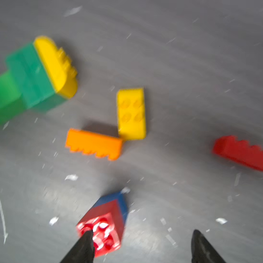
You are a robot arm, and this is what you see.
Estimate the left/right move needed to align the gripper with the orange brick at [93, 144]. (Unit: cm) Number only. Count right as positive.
-6.1

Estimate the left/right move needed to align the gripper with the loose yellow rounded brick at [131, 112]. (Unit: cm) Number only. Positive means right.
-1.9

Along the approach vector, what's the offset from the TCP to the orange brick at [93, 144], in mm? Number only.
104

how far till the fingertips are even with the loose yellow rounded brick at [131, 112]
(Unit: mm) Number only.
130

